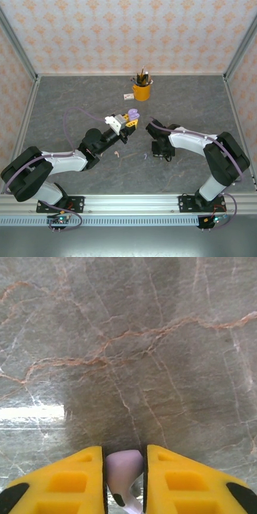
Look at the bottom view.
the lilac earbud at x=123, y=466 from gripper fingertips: 0.6 cm
